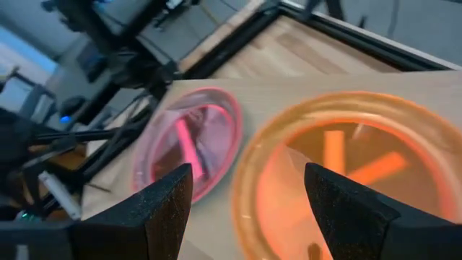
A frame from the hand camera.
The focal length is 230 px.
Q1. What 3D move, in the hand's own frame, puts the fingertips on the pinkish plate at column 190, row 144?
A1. Left: 57 millimeters, then down: 58 millimeters, then forward: 160 millimeters.

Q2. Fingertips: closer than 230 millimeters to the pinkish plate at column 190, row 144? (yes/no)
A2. Yes.

